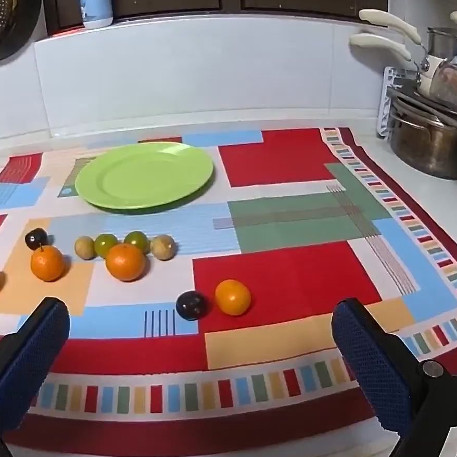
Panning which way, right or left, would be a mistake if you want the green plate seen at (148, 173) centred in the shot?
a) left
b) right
b)
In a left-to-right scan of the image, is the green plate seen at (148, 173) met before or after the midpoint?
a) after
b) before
b)
